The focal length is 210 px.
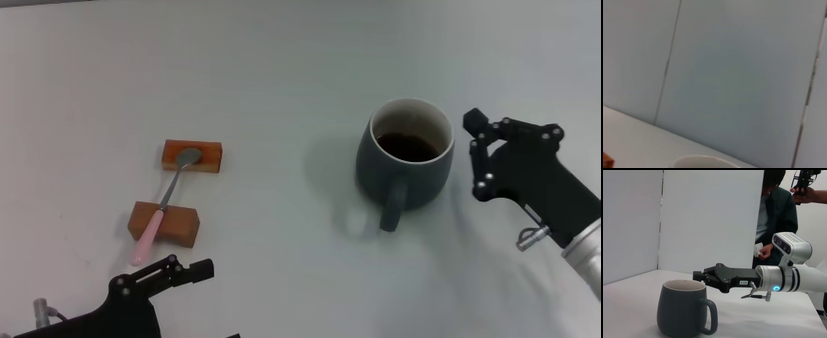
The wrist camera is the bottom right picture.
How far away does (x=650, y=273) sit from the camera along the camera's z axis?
0.833 m

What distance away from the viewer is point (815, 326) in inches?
18.57

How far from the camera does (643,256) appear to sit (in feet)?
2.609

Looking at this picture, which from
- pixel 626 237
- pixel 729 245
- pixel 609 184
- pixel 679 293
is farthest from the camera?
pixel 729 245

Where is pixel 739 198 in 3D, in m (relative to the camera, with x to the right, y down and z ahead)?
(0.093, -0.200, 0.761)

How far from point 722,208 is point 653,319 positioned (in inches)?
18.97

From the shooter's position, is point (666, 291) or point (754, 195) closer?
point (666, 291)

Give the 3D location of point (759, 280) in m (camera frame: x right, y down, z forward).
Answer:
(0.097, 0.054, 0.440)

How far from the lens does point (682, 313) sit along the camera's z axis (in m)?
0.358

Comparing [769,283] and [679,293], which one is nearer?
[679,293]

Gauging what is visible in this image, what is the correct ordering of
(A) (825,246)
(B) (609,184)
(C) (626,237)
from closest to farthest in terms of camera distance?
(B) (609,184) < (C) (626,237) < (A) (825,246)

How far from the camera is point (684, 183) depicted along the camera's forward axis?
2.639 feet

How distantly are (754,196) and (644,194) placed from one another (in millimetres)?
380

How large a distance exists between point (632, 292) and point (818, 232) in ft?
5.947

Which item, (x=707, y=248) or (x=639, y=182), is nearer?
(x=639, y=182)

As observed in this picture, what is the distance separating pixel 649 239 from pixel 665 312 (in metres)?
0.496

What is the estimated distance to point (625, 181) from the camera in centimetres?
64.1

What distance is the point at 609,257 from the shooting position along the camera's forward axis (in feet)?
2.093

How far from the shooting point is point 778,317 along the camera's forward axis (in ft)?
1.648

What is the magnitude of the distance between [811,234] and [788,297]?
1488mm

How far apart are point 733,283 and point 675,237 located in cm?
47.7

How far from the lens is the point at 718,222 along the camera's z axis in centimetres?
79.5

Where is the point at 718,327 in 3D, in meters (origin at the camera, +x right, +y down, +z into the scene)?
(0.013, 0.145, 0.429)
